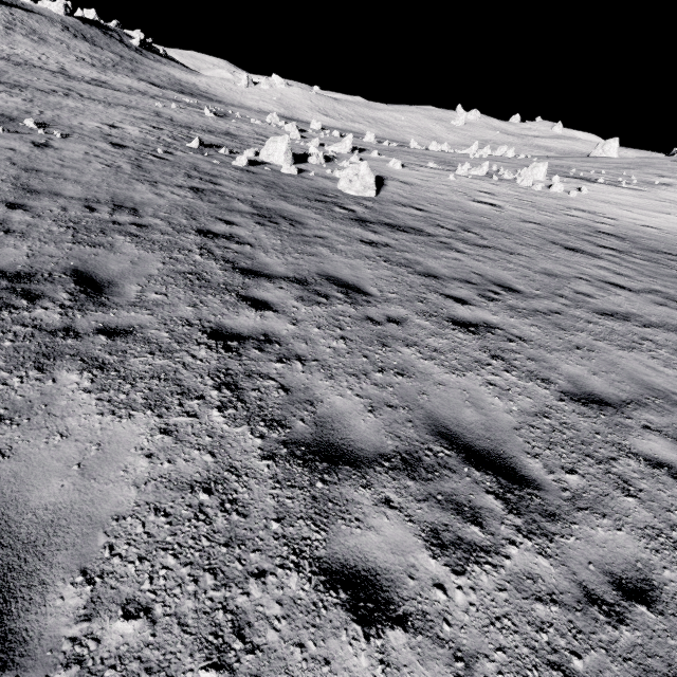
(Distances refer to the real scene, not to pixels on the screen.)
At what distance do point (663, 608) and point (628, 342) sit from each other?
5578 millimetres

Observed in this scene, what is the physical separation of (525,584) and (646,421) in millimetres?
3592

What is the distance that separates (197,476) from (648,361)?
7722mm

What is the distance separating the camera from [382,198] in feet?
47.5

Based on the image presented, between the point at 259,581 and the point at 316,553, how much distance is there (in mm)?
438

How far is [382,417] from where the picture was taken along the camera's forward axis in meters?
3.85

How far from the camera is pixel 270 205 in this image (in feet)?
34.5

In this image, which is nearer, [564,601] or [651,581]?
[564,601]

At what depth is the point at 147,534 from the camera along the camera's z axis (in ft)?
7.97

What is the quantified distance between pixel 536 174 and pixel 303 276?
25817 millimetres

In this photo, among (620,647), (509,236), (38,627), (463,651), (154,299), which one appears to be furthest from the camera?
(509,236)

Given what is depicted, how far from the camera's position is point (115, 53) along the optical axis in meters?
66.2

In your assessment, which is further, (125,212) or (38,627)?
(125,212)

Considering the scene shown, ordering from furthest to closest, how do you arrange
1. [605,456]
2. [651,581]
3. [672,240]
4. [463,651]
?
[672,240], [605,456], [651,581], [463,651]

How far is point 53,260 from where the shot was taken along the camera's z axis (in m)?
5.34

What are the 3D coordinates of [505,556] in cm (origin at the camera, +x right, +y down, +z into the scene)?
(137, 180, 279)

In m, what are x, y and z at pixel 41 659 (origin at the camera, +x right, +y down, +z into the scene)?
(-1.61, 1.74, 1.84)

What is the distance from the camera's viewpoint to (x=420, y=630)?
2.27m

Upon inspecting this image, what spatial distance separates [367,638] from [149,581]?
57.6 inches

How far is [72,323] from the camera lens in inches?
165

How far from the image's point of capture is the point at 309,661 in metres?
2.04

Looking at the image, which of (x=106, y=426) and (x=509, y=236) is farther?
(x=509, y=236)

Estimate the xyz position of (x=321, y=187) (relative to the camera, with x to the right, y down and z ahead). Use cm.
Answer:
(-73, -634, 1424)
